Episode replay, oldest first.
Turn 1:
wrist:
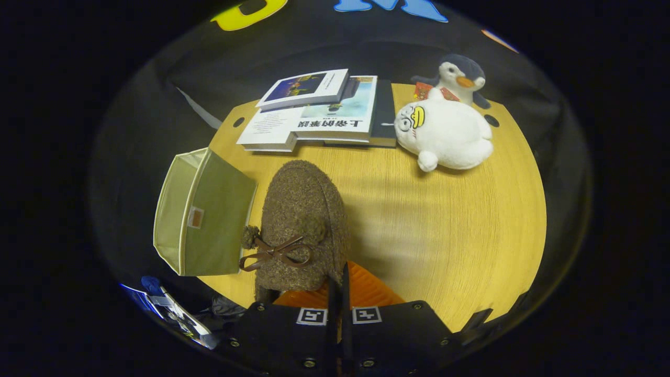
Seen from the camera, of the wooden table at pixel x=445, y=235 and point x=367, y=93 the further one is point x=367, y=93.
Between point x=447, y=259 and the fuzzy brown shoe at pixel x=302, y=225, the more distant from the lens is point x=447, y=259.
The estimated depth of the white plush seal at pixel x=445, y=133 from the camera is 223mm.
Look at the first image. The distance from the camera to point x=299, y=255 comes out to 106mm.
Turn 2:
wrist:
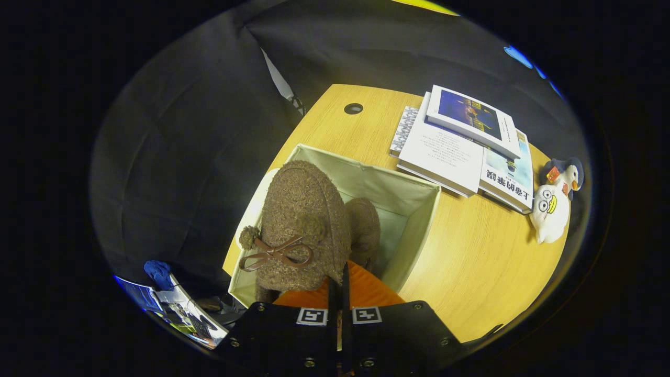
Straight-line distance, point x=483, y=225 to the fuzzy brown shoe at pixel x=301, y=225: 376mm.
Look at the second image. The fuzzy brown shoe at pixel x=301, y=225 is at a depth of 113mm.
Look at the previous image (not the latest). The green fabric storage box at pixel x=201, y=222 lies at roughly 231mm from the camera.
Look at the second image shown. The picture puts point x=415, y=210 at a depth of 255mm.
